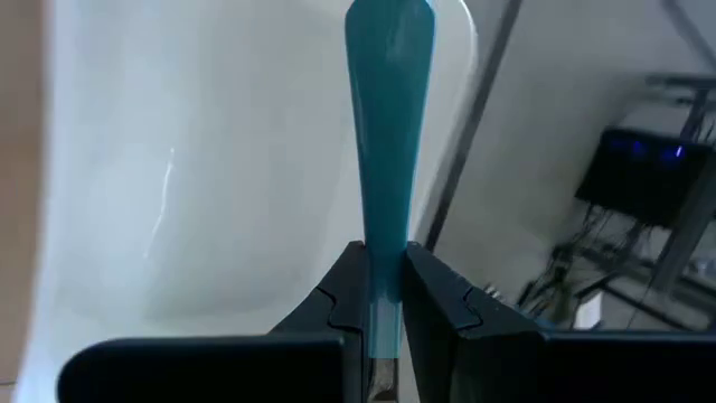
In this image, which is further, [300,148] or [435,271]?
[300,148]

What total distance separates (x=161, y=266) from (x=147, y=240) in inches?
0.67

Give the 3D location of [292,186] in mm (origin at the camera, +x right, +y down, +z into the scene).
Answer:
(-36, -7, 207)

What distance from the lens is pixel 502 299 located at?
2227 millimetres

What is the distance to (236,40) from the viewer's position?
0.166 metres

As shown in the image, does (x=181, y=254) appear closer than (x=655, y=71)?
Yes

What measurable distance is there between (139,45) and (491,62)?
1554 mm

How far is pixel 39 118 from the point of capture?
5.73 inches

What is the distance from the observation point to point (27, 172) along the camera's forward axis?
149 millimetres

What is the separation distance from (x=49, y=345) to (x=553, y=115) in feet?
6.776

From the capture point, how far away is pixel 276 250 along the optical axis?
0.713 feet

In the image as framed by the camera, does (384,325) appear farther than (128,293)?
No

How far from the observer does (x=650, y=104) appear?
2.327 meters

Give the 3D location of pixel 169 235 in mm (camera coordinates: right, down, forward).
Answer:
(-95, 19, 184)

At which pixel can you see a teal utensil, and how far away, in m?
(388, 124), 0.081 m

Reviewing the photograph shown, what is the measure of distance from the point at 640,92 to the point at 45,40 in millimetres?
2844

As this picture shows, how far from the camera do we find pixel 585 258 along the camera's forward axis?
8.089 ft

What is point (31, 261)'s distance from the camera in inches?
6.34
